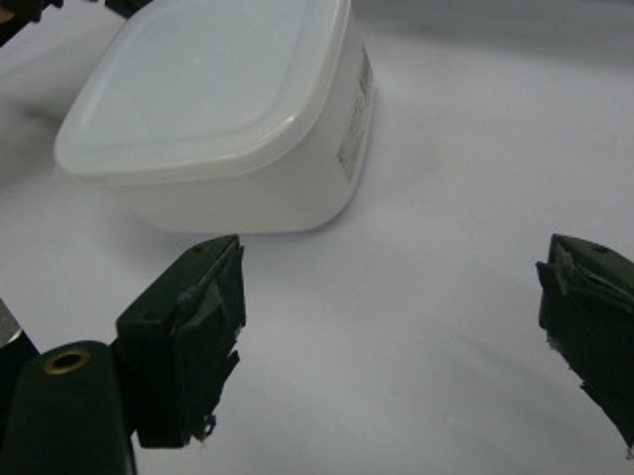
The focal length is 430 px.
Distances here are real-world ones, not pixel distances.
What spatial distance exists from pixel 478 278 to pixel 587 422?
0.191 feet

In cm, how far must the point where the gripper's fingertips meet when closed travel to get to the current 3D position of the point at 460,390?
6.5

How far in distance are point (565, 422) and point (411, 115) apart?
0.485ft

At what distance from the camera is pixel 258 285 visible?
0.648 feet

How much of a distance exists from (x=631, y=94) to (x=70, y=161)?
0.233 meters

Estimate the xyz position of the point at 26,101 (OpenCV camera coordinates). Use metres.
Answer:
(-0.233, -0.110, 0.369)

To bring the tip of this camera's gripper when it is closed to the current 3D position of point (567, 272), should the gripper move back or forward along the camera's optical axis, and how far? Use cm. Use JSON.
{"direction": "back", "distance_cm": 2.9}

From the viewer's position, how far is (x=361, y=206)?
0.196 metres

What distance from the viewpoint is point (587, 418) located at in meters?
0.126

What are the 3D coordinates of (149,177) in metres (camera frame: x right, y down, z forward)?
(-0.062, -0.022, 0.166)

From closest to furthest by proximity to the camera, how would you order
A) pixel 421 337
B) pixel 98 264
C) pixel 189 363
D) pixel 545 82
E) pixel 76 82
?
1. pixel 189 363
2. pixel 421 337
3. pixel 545 82
4. pixel 98 264
5. pixel 76 82

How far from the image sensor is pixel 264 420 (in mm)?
167

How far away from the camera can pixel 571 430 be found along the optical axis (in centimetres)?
12.6

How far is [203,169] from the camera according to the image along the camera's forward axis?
15.5 cm

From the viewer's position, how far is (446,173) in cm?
18.7

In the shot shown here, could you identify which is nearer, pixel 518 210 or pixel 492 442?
pixel 492 442

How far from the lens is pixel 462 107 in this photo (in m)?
0.200

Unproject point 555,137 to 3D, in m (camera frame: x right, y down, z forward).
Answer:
(0.101, -0.042, 0.173)

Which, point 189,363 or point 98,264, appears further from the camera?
point 98,264

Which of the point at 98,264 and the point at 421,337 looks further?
the point at 98,264

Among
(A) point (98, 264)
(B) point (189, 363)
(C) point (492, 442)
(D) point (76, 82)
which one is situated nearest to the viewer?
(B) point (189, 363)

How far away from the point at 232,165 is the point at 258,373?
8.4 cm

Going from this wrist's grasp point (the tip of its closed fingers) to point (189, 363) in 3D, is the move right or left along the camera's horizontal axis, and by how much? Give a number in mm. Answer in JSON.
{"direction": "left", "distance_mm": 40}

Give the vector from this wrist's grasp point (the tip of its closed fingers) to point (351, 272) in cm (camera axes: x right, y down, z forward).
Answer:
(-0.4, 0.8, 7.1)

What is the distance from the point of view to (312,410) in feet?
0.530

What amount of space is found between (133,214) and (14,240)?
0.090m

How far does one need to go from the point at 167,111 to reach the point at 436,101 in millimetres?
123
